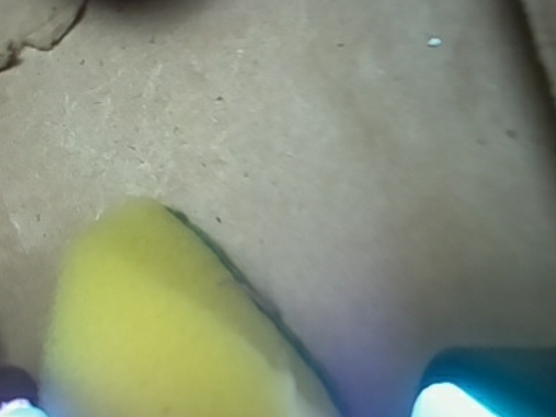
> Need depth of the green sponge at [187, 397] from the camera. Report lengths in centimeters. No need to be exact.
~7 cm
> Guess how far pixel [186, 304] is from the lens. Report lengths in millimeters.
~77 mm
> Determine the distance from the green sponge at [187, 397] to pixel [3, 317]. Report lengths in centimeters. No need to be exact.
~4 cm
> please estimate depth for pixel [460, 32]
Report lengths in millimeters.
~79 mm
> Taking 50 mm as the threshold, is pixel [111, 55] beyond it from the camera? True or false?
True
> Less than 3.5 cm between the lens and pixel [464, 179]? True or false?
False
